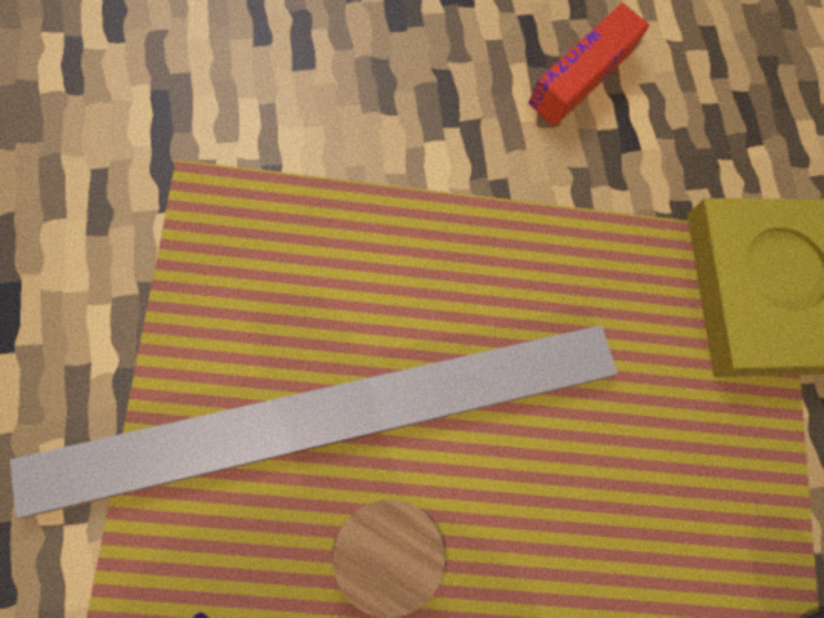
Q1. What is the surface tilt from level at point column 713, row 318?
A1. 90°

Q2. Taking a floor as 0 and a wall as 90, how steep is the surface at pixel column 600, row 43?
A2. 0°

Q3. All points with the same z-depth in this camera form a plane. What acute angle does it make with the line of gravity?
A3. 72°

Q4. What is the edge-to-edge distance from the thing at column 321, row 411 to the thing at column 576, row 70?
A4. 90 mm

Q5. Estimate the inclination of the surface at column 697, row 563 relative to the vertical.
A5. 90°

